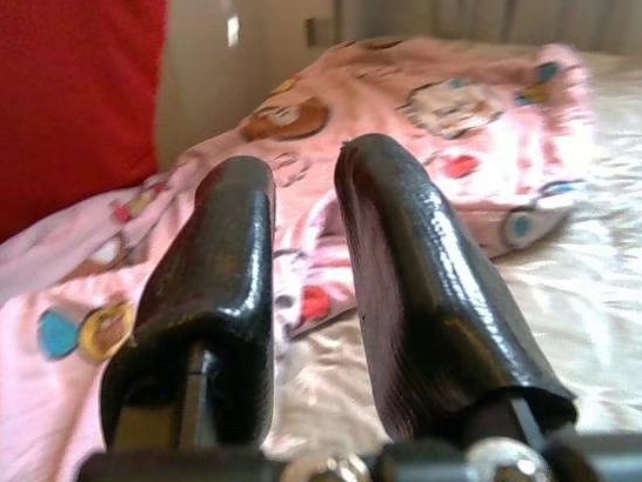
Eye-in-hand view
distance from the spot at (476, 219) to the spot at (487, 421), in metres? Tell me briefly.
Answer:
approx 0.581 metres
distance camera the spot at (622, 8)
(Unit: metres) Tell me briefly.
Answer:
Maybe 1.095 metres.
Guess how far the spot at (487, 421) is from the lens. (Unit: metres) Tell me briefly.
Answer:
About 0.071 metres.
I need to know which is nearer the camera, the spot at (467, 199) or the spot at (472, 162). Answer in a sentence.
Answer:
The nearer one is the spot at (467, 199).
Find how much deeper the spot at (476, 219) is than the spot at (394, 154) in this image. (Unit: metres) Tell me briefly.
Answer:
Estimated 0.533 metres.
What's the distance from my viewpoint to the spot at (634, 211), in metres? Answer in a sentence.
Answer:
The spot at (634, 211) sits about 0.711 metres away.
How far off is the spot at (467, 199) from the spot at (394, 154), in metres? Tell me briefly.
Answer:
approx 0.572 metres
